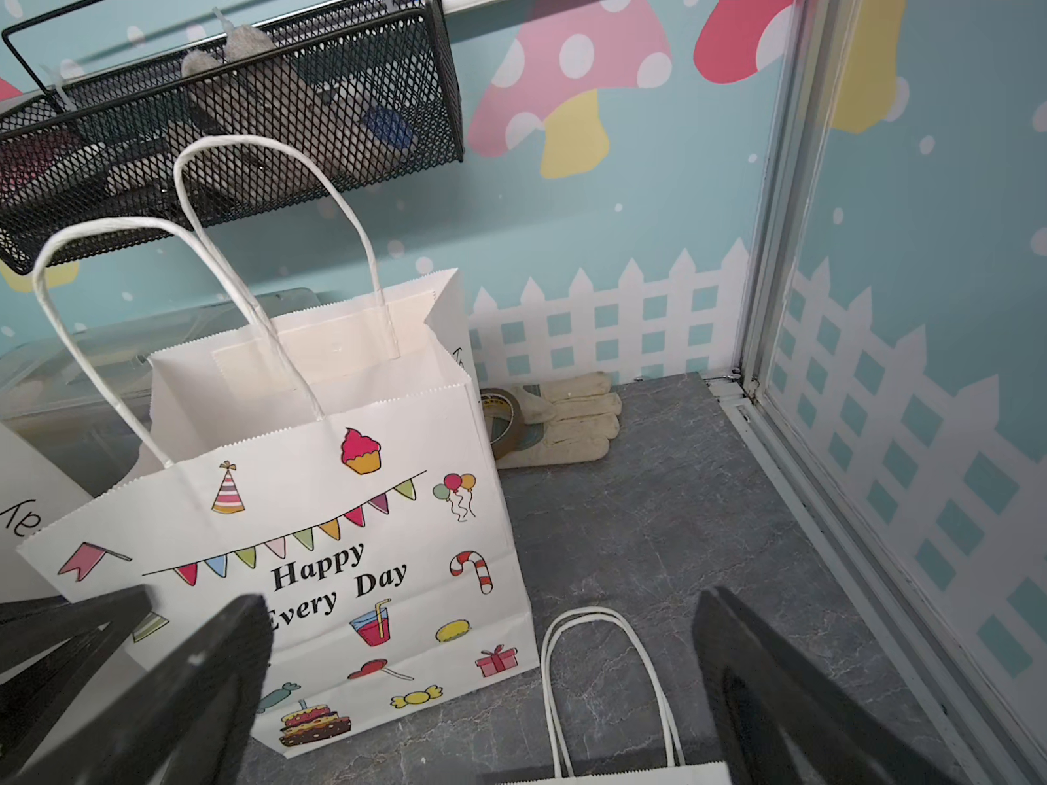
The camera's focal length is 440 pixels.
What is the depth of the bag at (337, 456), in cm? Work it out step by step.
True size ≈ 19.0 cm
Endpoints: (69, 514), (484, 425)
Apparent size = √((484 - 69)² + (514 - 425)²) = 424 px
Depth = focal length · true size / apparent size = 440 · 19.0 / 424 = 19.7 cm
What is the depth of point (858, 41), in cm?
34.2
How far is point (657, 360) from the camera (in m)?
0.604
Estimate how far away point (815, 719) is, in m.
0.062
